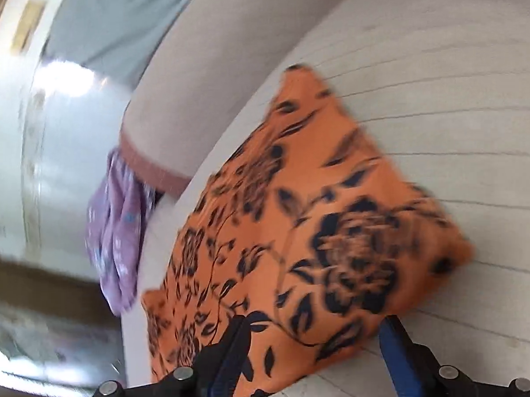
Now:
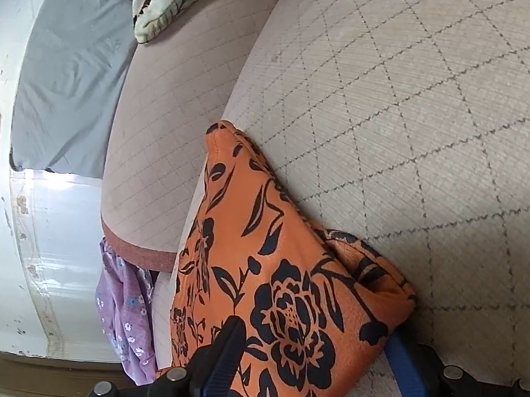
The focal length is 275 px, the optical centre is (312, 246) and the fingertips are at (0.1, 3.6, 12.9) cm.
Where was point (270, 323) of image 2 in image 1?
[329, 249]
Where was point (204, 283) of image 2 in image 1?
[248, 205]
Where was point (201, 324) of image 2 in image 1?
[227, 245]
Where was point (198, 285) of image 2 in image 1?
[235, 207]
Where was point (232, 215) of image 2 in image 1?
[314, 147]
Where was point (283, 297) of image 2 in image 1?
[354, 227]
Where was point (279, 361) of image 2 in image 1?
[327, 287]
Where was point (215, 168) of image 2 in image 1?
[282, 104]
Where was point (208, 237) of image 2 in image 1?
[276, 160]
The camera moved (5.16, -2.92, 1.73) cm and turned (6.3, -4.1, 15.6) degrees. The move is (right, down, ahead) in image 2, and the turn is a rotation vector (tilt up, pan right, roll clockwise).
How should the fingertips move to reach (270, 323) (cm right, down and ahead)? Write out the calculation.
Match in image 1: (329, 249)
Lens distortion: small
With the camera's turn undone = (329, 249) rotated by (-6.3, 4.1, -15.6) degrees = (353, 272)
Disparity in x = 353 - 270 = 83 px
Pixels from centre = 353 - 312 = 41 px
Depth = (focal length · move right - pixels from centre · move ahead) / disparity = (275 · 5.16 - 41 · 1.73) / 83 = (1419 - 70.93) / 83 = 1348.07 / 83 = 16.2 cm
Right of the camera = (x - centre x) · depth / focal length = (270 - 312) · 16.2 / 275 = -2.5 cm
Down from the camera = (y - centre y) · depth / focal length = (323 - 246) · 16.2 / 275 = 4.5 cm
From the fingertips = (right, down, depth) - fingertips = (-2.5, 4.5, 16.2) - (0.1, 3.6, 12.9) = (-2.6, 0.9, 3.3) cm
Would the fingertips close on that exact spot? no
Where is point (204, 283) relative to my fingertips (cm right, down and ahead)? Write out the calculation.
Match in image 1: (248, 205)
Lens distortion: small
With the camera's turn undone = (248, 205) rotated by (-6.3, 4.1, -15.6) degrees = (264, 251)
Disparity in x = 264 - 204 = 60 px
Pixels from centre = 264 - 312 = -48 px
Depth = (focal length · move right - pixels from centre · move ahead) / disparity = (275 · 5.16 - (-48) · 1.73) / 60 = (1419 - (-83.04)) / 60 = 1502.04 / 60 = 25.0 cm
Right of the camera ≈ -10.4 cm
Down from the camera ≈ 3.6 cm
From the fingertips = (right, down, depth) - fingertips = (-10.4, 3.6, 25.0) - (0.1, 3.6, 12.9) = (-10.5, 0.0, 12.1) cm
Would the fingertips close on that exact spot? no
